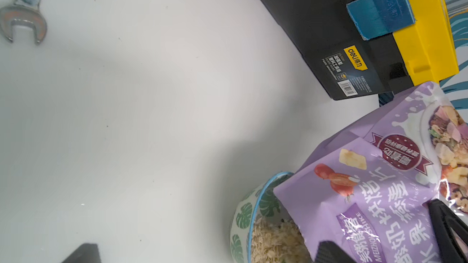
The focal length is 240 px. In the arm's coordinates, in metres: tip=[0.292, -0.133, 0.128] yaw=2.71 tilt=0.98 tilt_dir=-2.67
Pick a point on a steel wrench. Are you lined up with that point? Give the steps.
Steel wrench: pixel (20, 14)
Where the gripper would land, going straight down: (100, 218)
Gap right in the image: about -0.065 m
Gap up in the image: about 0.125 m
Image right, in the arm's axes = (cos(yaw), sin(yaw)) = (cos(2.71), sin(2.71)) = (-0.908, 0.418)
Image up, in the arm's axes = (-sin(yaw), cos(yaw)) = (-0.418, -0.908)
Move = gap right * image right + gap up * image up = -0.065 * (-0.908, 0.418) + 0.125 * (-0.418, -0.908) = (0.007, -0.141) m
Target = tip + move = (0.292, -0.133) + (0.007, -0.141) = (0.299, -0.274) m
Distance to move = sqrt(0.007^2 + (-0.141)^2) = 0.141 m
Lined up (within 0.02 m)? 0.141 >= 0.02, so no
